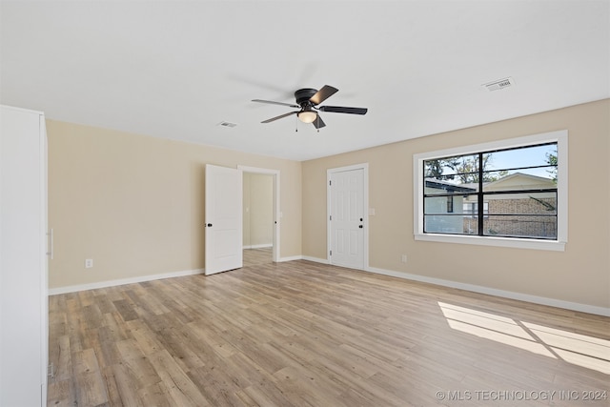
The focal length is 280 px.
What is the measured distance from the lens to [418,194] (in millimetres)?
4879

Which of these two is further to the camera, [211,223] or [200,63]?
[211,223]

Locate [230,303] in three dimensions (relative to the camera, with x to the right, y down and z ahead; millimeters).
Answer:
(-983, 1315, 3701)

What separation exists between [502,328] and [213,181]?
15.9 ft

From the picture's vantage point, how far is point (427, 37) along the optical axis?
2.09 meters

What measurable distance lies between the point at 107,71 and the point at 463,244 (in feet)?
16.3

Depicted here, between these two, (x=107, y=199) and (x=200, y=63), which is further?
(x=107, y=199)

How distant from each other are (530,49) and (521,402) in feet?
8.47

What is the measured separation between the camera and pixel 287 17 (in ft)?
6.17

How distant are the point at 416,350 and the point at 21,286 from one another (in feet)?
9.25

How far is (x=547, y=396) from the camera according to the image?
74.2 inches

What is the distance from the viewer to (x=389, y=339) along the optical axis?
8.80 feet

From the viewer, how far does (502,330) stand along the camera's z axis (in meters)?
2.88

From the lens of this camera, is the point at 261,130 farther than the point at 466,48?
Yes

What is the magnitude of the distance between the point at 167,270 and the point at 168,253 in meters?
0.30

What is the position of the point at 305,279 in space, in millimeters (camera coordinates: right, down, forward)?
(8, 1348, 4977)

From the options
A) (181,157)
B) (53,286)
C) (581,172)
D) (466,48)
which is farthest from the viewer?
(181,157)

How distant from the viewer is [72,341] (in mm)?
2637

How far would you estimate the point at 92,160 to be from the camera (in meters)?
4.32

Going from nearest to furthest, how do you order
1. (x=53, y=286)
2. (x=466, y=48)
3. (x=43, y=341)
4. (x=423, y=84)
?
(x=43, y=341) → (x=466, y=48) → (x=423, y=84) → (x=53, y=286)

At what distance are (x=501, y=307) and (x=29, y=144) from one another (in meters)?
4.73

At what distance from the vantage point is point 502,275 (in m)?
3.96

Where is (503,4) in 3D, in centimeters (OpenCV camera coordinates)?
(125, -126, 177)
